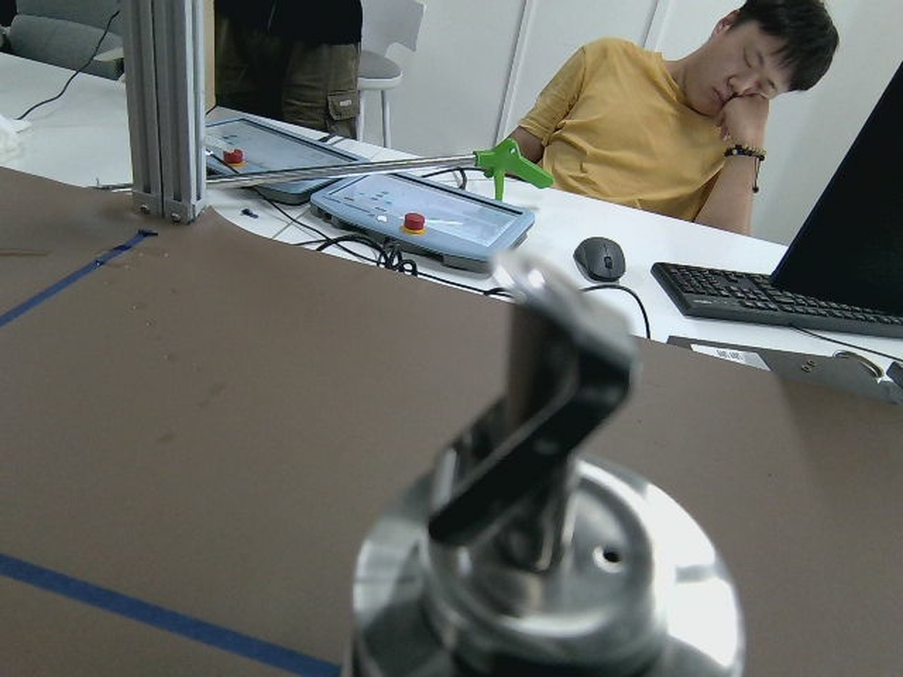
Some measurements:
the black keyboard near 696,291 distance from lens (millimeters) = 943
